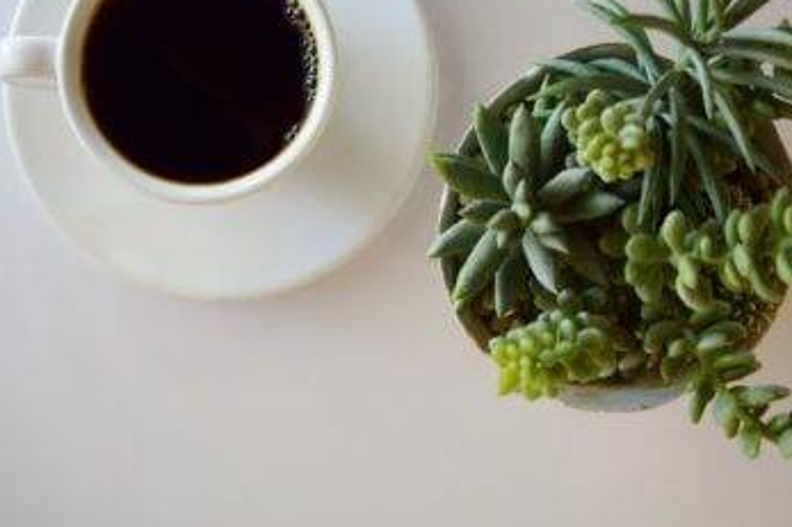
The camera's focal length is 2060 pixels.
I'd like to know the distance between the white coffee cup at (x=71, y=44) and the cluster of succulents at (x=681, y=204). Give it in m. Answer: approx. 0.209 m
